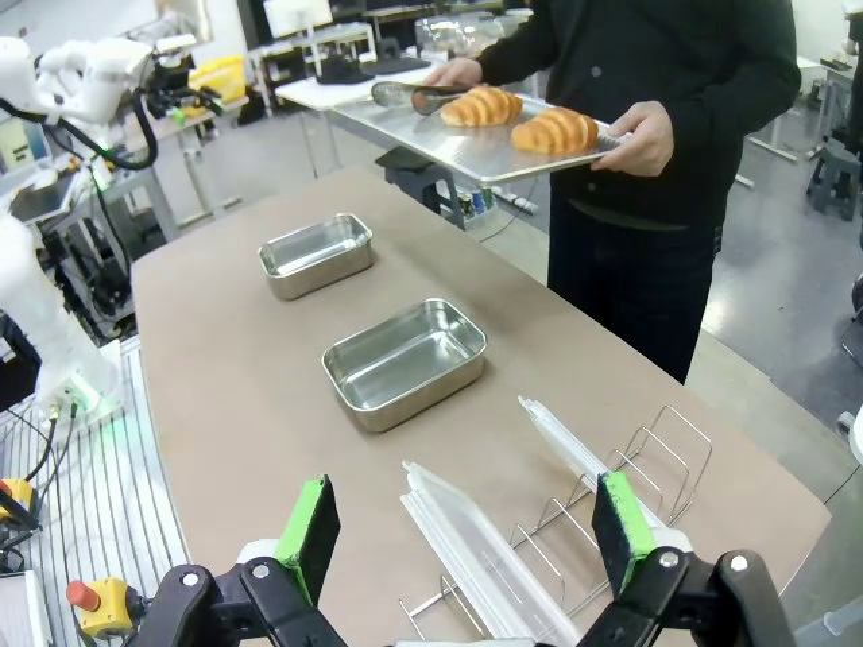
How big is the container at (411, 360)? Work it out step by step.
Actual size ≈ 19.2 cm
Opposite edges: (341, 397), (474, 325)
Apparent size = √((474 − 341)² + (397 − 325)²) = 151 px
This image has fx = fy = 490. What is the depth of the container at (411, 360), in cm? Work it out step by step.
Distance from the camera = focal length × actual size ÷ apparent size = 490 × 19.2 ÷ 151 = 62.3 cm
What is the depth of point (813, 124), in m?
3.24
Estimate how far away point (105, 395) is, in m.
0.84
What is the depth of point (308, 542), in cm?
10.8
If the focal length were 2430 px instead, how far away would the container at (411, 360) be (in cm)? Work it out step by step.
Distance from the camera = focal length × actual size ÷ apparent size = 2430 × 19.2 ÷ 151 = 309.0 cm
